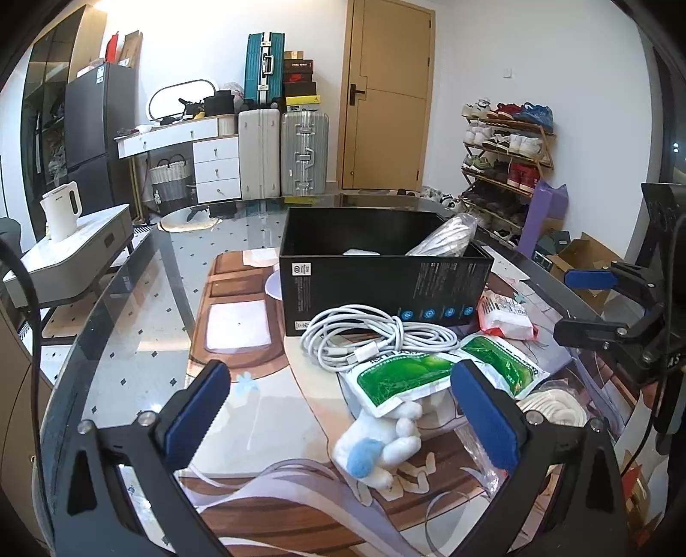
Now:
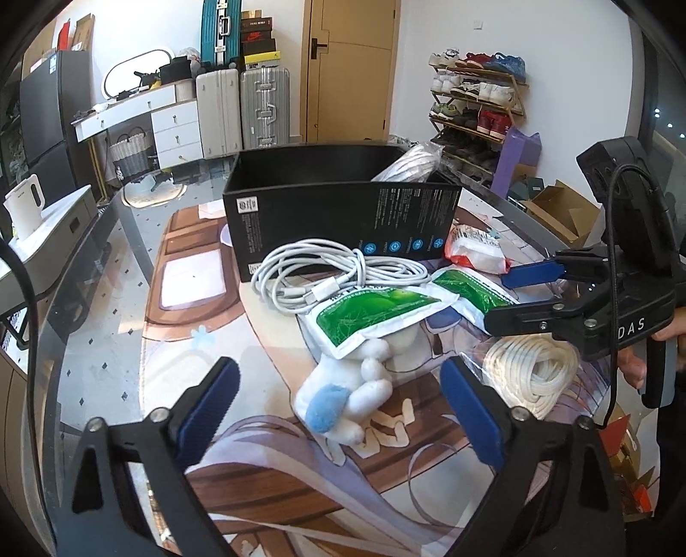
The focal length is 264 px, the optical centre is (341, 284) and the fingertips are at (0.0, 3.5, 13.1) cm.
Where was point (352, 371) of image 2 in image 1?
[387, 427]
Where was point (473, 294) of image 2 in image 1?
[497, 360]
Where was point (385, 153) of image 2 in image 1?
[423, 218]
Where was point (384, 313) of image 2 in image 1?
[419, 379]
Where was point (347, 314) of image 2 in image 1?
[386, 378]
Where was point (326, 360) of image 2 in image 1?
[365, 417]
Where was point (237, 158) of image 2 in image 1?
[286, 213]
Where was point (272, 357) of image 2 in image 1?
[313, 409]
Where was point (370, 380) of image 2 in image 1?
[403, 436]
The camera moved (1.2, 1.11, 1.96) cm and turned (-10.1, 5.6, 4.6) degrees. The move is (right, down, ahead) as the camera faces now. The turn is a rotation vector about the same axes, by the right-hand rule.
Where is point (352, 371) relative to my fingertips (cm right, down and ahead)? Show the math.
In image 1: (387, 427)
Lens distortion: too large to triangulate
Depth ≈ 11.7 cm
Right of the camera = (x − centre x) × depth / focal length = (352 − 341) × 11.7 / 264 = 0.5 cm
Down from the camera = (y − centre y) × depth / focal length = (371 − 284) × 11.7 / 264 = 3.9 cm
From the fingertips = (right, down, depth) − fingertips = (0.5, 3.9, 11.7) − (0.0, 3.5, 13.1) = (0.5, 0.4, -1.4) cm
Between the fingers? yes
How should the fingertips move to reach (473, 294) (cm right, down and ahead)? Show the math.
In image 1: (497, 360)
Lens distortion: too large to triangulate
Depth ≈ 17.7 cm
Right of the camera ≈ 9.8 cm
Down from the camera ≈ 0.7 cm
From the fingertips = (right, down, depth) − fingertips = (9.8, 0.7, 17.7) − (0.0, 3.5, 13.1) = (9.8, -2.8, 4.6) cm
Between the fingers? no
